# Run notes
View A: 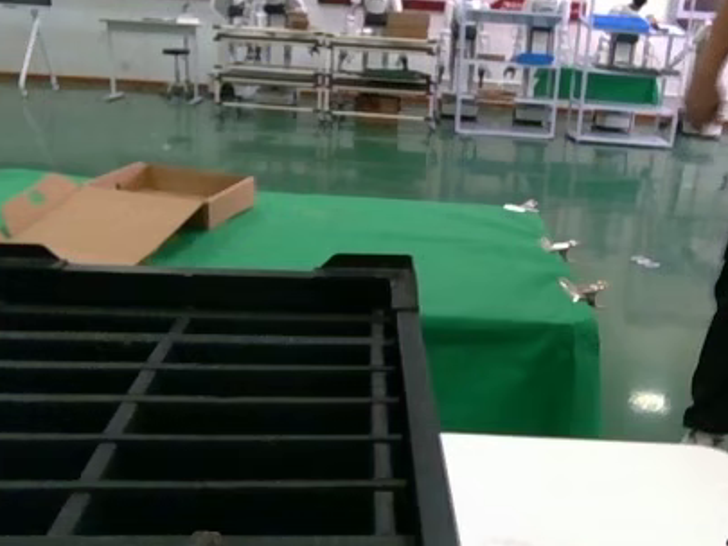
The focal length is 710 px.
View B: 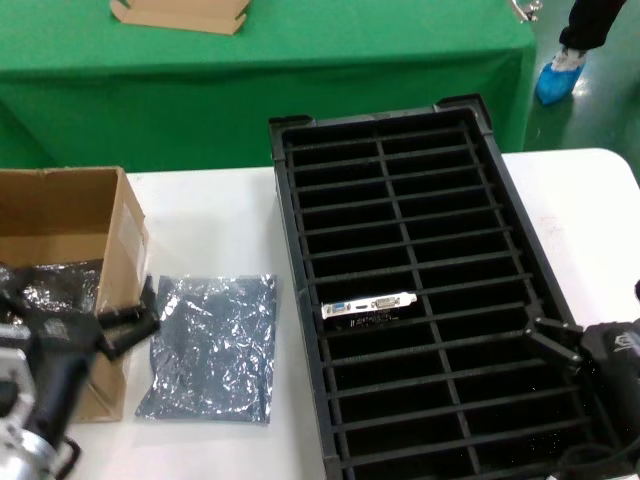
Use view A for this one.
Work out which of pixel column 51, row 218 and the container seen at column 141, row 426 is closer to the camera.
Checking pixel column 51, row 218 against the container seen at column 141, row 426, the one with less depth is the container seen at column 141, row 426.
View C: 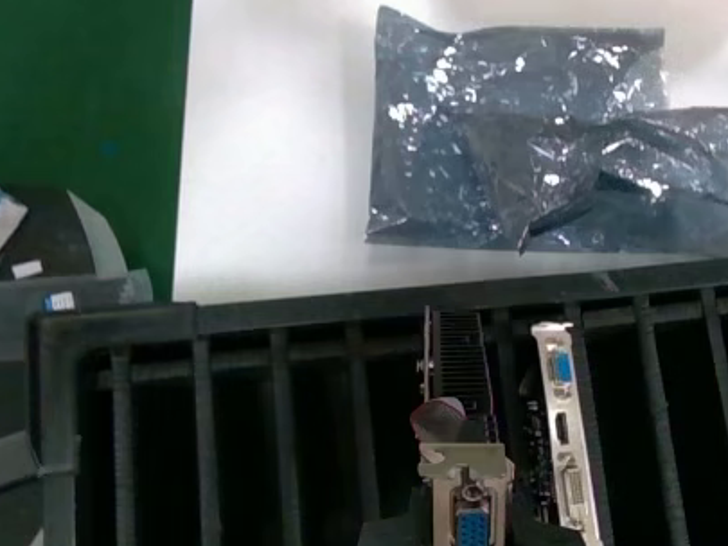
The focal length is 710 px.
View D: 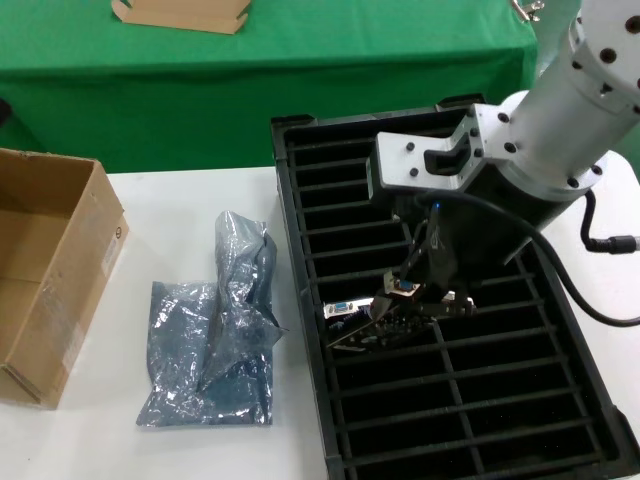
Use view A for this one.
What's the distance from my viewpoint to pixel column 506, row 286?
Pixel column 506, row 286 appears at a camera distance of 1017mm.
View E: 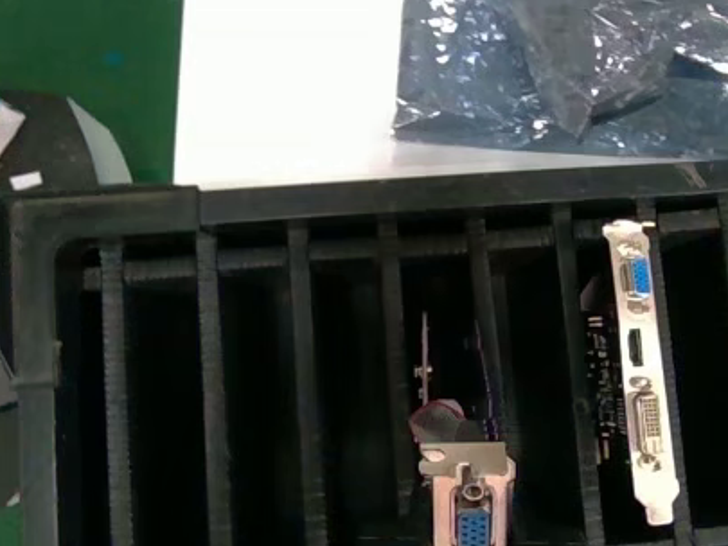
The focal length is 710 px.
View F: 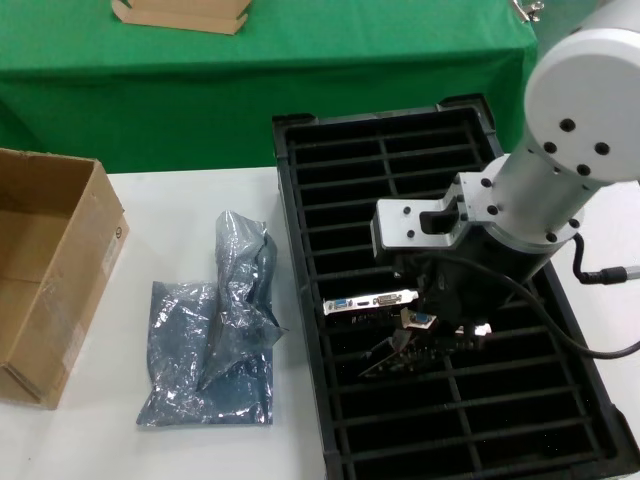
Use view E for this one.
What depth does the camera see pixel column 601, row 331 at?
Pixel column 601, row 331 has a depth from the camera of 288mm.
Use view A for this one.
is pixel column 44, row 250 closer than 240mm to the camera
no
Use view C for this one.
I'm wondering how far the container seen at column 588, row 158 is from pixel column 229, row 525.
The segment joining pixel column 229, row 525 and the container seen at column 588, row 158 has a length of 289mm.
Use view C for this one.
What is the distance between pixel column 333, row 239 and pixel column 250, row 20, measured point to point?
Pixel column 333, row 239 and pixel column 250, row 20 sit about 182mm from each other.
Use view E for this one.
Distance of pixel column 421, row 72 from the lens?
From the lens, pixel column 421, row 72 is about 436mm away.
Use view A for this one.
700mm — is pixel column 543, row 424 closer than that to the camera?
no
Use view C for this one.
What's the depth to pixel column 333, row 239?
Pixel column 333, row 239 sits 506mm from the camera.
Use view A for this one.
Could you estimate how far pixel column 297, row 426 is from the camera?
The camera sees pixel column 297, row 426 at a depth of 412mm.
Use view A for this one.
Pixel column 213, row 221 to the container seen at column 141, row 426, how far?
Straight-line distance, pixel column 213, row 221 to the container seen at column 141, row 426: 846mm.
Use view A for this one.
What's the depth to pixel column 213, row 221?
In camera coordinates, pixel column 213, row 221 has a depth of 1222mm.
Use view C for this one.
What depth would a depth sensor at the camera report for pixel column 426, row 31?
The camera is separated from pixel column 426, row 31 by 521mm.
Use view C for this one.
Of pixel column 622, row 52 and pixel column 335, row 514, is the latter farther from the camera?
no
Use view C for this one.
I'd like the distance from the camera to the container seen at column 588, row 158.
Looking through the camera, the container seen at column 588, row 158 is about 416mm away.
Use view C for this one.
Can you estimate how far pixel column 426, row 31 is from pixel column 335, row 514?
Measured point to point, pixel column 335, row 514 and pixel column 426, row 31 are 346mm apart.
